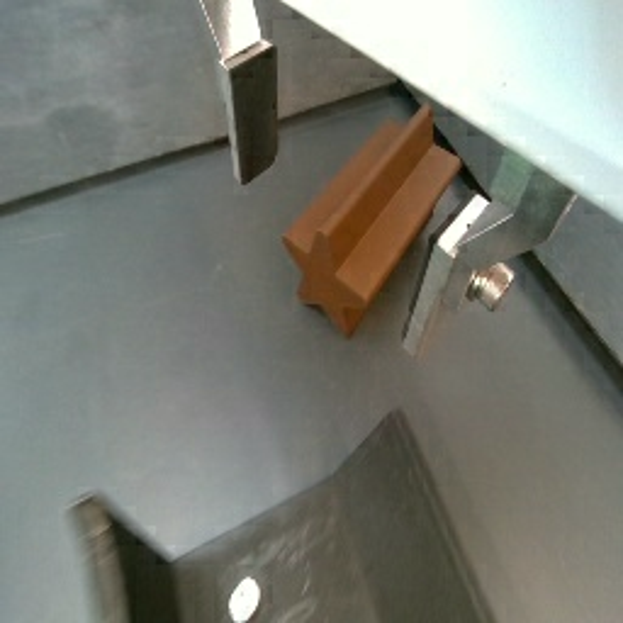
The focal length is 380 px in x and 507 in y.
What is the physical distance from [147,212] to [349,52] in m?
0.178

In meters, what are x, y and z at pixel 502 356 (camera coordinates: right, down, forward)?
(0.106, 0.017, 0.202)

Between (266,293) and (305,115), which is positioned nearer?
(266,293)

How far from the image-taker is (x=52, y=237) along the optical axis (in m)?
0.252

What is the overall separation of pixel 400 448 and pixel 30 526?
0.538 feet

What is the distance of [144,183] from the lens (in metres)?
0.274

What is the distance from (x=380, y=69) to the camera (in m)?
0.304

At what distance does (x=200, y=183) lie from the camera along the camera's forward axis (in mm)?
271

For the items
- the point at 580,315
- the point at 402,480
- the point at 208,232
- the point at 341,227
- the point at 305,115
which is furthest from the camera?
the point at 305,115

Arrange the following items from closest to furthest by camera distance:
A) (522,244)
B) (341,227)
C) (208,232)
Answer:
(522,244), (341,227), (208,232)

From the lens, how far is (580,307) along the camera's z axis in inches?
7.84

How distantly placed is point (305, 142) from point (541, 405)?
20.3 centimetres

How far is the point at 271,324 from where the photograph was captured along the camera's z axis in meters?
0.215

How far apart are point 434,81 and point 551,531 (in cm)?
15.8

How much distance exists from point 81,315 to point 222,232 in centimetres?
9.1

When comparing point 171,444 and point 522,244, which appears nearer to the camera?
point 522,244

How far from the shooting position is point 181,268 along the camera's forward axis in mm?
235

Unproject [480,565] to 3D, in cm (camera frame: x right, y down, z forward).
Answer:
(7.3, 7.8, 15.7)

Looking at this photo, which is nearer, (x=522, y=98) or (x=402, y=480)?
(x=522, y=98)

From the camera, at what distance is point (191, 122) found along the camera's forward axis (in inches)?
10.90

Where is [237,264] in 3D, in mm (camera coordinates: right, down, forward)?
(-41, -23, 236)

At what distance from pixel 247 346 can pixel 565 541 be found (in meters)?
0.161

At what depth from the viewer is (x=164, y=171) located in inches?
10.95
